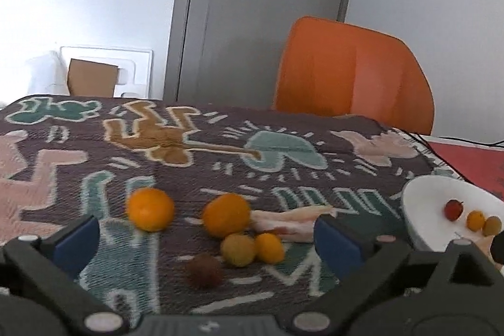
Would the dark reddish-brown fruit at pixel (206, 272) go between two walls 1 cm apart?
No.

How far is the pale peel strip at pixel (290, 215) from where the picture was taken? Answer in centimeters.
About 30.8 cm.

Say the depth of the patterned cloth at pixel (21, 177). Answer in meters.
About 0.314 m.

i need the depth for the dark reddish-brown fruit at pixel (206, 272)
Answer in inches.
About 9.2 in.

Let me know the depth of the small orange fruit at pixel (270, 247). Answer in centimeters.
About 26.3 cm.

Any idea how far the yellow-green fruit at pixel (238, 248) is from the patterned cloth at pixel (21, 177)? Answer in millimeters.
About 219 mm.

